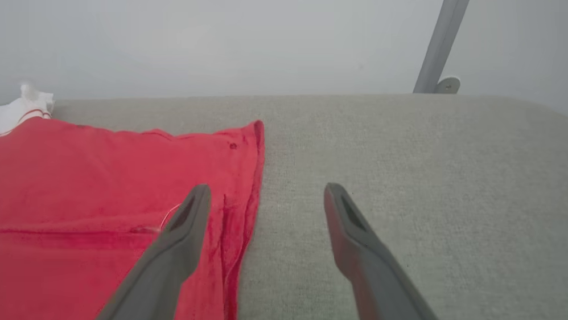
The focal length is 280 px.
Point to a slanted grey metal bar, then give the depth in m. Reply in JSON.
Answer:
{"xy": [445, 24], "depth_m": 0.473}

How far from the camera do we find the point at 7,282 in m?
0.187

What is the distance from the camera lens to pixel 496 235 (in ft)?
0.754

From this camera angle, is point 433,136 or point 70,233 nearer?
point 70,233

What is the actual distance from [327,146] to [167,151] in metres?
0.164

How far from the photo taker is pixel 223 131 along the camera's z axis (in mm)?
299

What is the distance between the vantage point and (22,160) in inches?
10.58

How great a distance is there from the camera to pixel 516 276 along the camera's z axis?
20.8 cm

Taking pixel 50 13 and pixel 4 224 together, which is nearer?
pixel 4 224

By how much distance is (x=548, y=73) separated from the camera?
553mm

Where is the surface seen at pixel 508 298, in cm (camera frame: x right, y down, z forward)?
(14.9, 9.2, 19.8)

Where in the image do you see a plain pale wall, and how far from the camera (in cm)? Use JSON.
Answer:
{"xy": [181, 12], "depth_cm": 43.3}

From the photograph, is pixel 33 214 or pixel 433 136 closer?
pixel 33 214

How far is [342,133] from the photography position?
31.2 centimetres

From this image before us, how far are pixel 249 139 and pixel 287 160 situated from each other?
4.5cm

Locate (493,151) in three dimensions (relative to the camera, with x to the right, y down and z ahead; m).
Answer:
(0.211, -0.009, 0.297)

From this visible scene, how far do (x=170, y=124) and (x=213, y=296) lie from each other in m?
0.212

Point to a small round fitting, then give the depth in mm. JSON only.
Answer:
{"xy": [447, 84], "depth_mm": 569}

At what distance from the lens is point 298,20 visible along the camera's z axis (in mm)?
451

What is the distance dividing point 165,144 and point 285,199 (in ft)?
0.457
